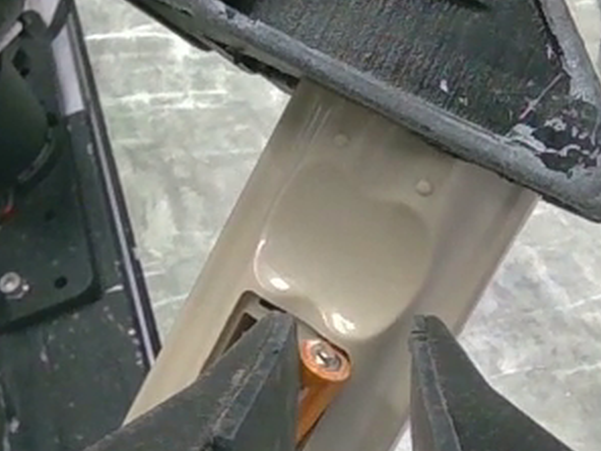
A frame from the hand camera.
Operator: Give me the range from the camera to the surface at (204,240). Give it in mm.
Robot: That's 422 millimetres.
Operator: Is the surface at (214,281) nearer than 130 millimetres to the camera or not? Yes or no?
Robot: no
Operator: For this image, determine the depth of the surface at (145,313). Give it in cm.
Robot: The camera is 40.5 centimetres from the surface at (145,313).
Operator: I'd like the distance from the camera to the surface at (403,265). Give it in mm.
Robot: It's roughly 154 millimetres from the lens.
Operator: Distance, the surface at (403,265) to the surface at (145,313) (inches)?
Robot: Somewhere around 10.6 inches.
